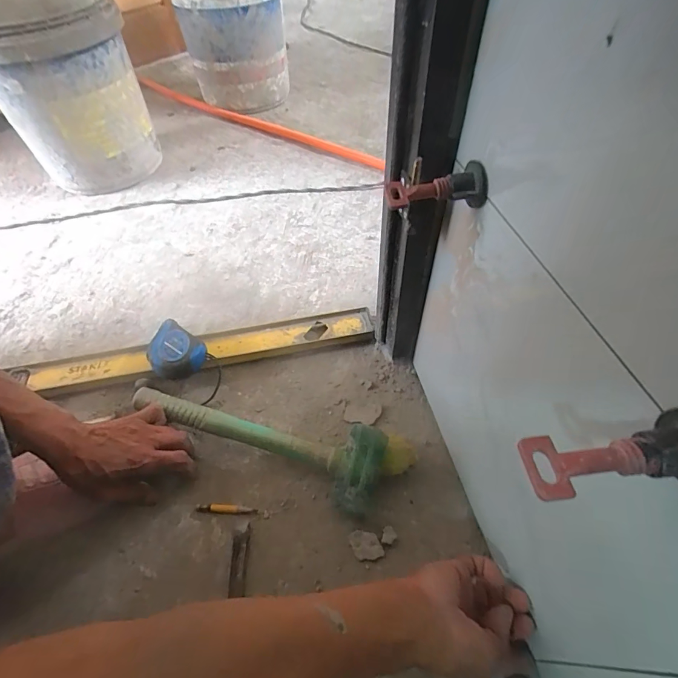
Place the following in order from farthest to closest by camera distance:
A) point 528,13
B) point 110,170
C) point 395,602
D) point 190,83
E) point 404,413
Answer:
point 190,83 > point 110,170 > point 404,413 > point 395,602 > point 528,13

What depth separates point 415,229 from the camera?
36.3 centimetres

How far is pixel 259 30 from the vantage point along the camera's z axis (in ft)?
3.46

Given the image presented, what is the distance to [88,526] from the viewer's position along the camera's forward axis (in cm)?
43.6

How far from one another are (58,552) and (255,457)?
228 millimetres

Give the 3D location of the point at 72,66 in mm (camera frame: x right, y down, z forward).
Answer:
(-509, -520, 736)

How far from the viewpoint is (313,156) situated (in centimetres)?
98.3

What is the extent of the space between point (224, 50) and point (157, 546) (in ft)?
3.78

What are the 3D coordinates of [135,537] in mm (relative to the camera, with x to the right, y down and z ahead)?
(-228, 222, 431)

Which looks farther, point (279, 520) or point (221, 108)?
point (221, 108)

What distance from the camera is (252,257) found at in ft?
2.44

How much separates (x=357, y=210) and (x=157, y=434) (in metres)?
0.59

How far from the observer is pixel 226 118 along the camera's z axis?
112.3cm

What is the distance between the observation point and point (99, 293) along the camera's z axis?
69.9 centimetres

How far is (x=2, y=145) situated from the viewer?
1069 mm

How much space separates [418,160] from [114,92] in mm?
824

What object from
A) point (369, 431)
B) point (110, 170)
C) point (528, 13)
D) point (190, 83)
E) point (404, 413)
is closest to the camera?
point (528, 13)

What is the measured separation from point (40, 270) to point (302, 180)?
57.8cm

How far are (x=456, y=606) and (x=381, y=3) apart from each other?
285.3cm

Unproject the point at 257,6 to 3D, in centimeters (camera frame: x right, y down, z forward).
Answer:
(-21.9, -89.2, 103.3)

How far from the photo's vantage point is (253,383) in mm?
555

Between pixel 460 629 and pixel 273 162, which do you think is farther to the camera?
pixel 273 162

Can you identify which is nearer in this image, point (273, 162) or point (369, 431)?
point (369, 431)
